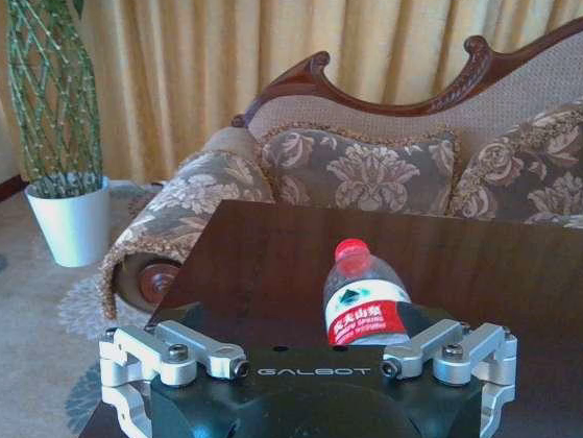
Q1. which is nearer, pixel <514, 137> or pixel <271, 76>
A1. pixel <514, 137>

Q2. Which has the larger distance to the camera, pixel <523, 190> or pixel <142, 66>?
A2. pixel <142, 66>

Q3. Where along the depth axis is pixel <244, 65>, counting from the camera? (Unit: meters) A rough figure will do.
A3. 2.1

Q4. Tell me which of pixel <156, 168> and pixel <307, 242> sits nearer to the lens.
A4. pixel <307, 242>

